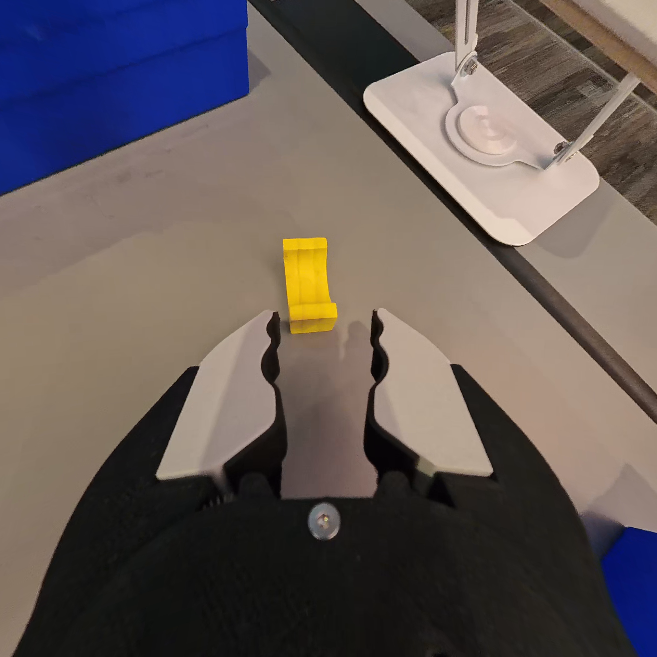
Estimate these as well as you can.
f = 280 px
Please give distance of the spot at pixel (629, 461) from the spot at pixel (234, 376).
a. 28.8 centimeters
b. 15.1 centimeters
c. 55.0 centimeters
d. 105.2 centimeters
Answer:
a
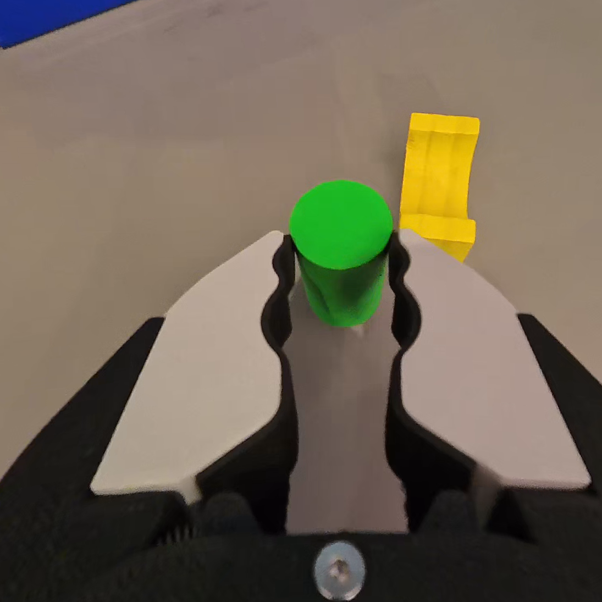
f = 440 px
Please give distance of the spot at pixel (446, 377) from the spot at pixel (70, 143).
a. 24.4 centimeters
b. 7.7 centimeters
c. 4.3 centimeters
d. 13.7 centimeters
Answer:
a
